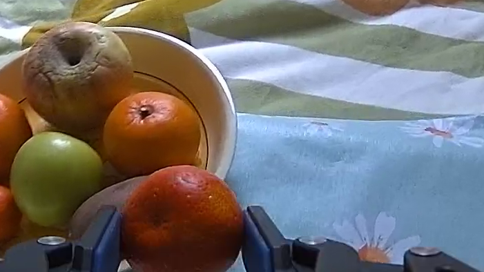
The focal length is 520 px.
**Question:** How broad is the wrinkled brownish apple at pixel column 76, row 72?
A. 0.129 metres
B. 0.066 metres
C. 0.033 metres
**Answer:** B

